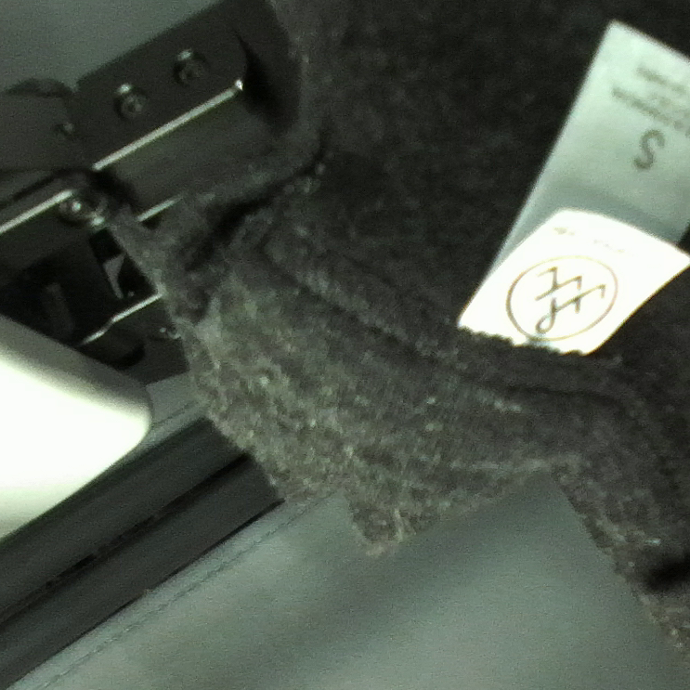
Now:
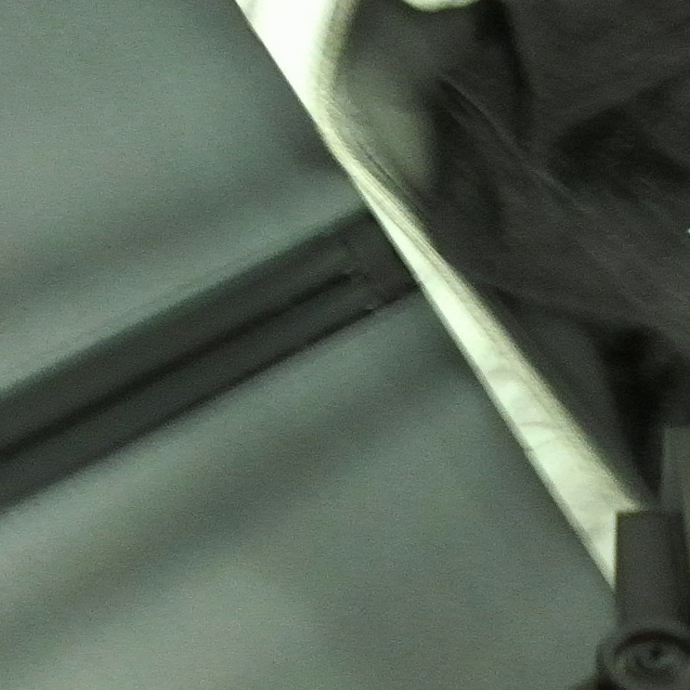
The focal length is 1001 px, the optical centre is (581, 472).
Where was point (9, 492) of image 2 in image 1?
[224, 525]
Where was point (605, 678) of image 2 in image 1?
on the gripper
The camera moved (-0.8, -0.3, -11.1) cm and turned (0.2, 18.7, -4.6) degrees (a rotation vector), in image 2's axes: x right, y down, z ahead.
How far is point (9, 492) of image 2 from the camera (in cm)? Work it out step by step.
Same point in image 1: (224, 525)
Lens distortion: small
Without the rotation = (224, 525) rotated by (-0.2, -18.7, 4.6) degrees = (-214, 490)
Disparity in x = -214 - 9 = -223 px
Pixels from centre = -214 - 581 = -795 px
Depth = (focal length · move right - pixels from centre · move ahead) / disparity = (1001 · (-0.8) - (-795) · (-11.1)) / (-223) = (-800.8 - 8824.5) / (-223) = -9625.3 / (-223) = 43.2 cm
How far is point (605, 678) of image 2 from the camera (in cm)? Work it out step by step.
Same point in image 1: it moves with the camera, so can't triangulate
Estimated depth ≈ 9.8 cm
